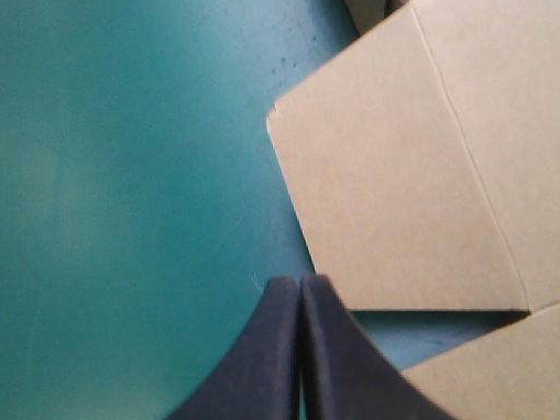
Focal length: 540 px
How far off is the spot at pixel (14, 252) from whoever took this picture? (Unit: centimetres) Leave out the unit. 37.3
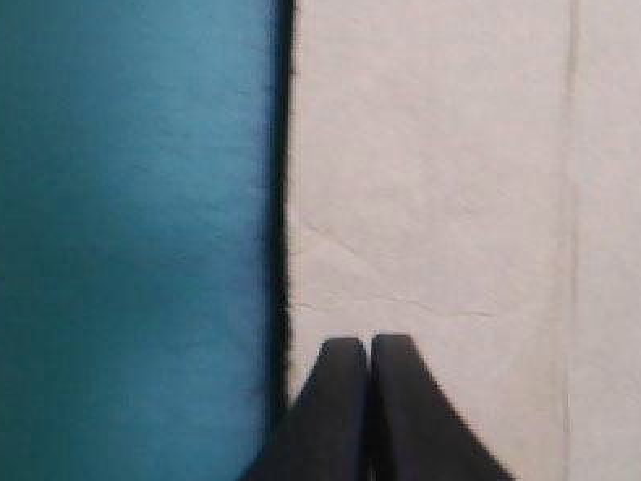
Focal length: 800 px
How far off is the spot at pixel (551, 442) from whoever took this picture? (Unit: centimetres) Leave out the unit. 28.1
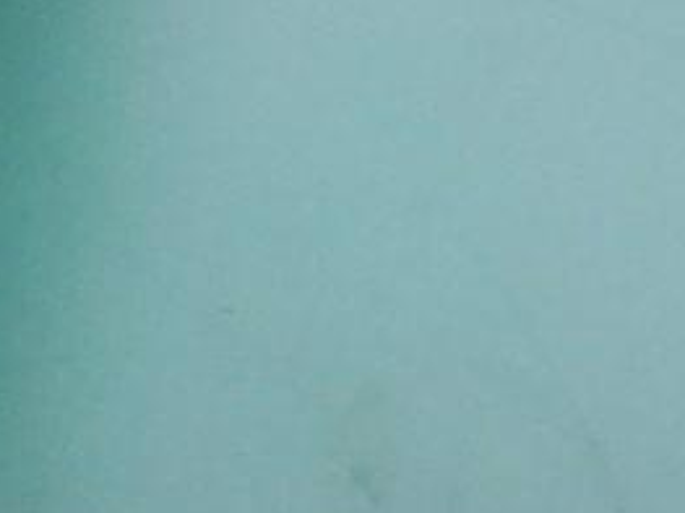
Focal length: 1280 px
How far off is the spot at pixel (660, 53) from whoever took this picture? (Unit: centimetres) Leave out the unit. 56.6
